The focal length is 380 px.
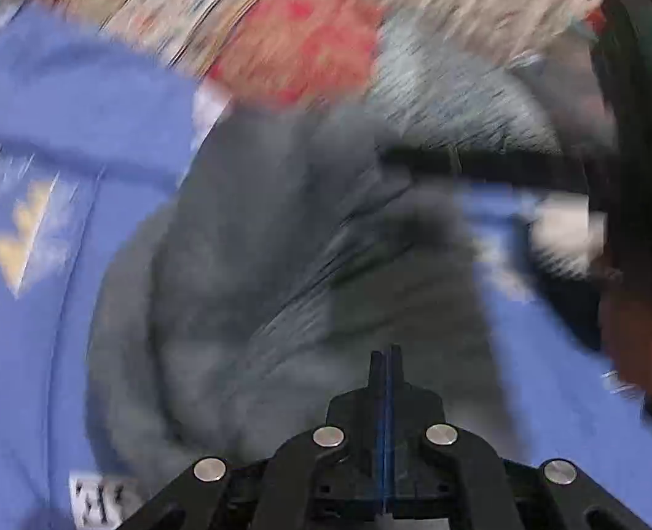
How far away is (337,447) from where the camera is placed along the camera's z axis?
0.073 meters

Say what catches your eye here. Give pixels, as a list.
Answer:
- large grey garment (260, 279)

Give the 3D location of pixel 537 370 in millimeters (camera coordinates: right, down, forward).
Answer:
(251, 129, 392)

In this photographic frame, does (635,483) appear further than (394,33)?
No

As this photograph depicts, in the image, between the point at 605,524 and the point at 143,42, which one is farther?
the point at 143,42

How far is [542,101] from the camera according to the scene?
105.9 cm

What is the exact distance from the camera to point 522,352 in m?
0.405

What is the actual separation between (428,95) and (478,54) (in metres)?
0.968

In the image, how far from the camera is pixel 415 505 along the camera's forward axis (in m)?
0.062

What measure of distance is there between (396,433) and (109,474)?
204 mm

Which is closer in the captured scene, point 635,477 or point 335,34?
point 635,477

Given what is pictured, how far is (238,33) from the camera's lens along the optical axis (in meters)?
0.468

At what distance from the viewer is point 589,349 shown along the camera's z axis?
1.474 ft

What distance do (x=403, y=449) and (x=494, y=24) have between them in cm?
156.0

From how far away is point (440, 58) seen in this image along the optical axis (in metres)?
0.654

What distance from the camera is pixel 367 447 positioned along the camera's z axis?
7.6 centimetres

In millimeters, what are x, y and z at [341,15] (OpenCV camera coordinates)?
(13, -480, 617)

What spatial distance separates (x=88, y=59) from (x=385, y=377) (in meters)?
0.540
